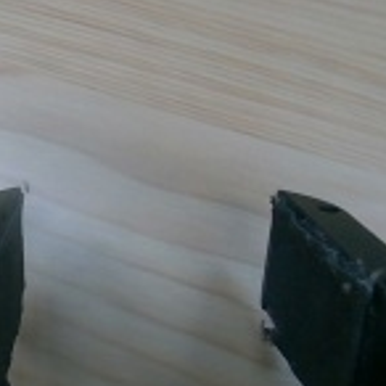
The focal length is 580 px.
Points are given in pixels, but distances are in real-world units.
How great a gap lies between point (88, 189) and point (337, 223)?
0.057 meters

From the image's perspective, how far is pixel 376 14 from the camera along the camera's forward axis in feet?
0.532

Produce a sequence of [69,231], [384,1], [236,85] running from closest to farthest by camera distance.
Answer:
[69,231] < [236,85] < [384,1]

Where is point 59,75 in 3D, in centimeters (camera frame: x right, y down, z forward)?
(-3.3, -2.9, 13.7)

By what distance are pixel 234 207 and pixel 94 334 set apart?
0.041 meters

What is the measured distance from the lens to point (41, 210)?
4.72 inches

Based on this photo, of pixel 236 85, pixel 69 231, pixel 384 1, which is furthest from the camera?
pixel 384 1

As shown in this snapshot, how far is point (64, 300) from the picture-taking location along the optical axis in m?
0.112

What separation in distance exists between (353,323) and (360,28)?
10.5 cm

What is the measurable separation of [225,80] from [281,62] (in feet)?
0.051

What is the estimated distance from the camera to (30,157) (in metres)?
0.125

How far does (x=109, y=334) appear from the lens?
11.0cm

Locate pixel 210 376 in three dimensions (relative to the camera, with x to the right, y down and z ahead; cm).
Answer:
(0.3, 3.5, 11.0)

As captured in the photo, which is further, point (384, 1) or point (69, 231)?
point (384, 1)

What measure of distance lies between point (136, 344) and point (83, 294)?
1.4 centimetres

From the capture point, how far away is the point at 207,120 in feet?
0.451

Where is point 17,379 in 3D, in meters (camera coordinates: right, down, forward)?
(-0.033, 0.035, 0.103)

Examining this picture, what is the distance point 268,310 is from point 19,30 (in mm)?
91

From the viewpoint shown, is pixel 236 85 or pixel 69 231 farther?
pixel 236 85

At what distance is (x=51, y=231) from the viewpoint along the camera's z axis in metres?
0.118

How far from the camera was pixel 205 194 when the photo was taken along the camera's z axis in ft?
0.421

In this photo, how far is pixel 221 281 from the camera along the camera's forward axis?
0.392ft
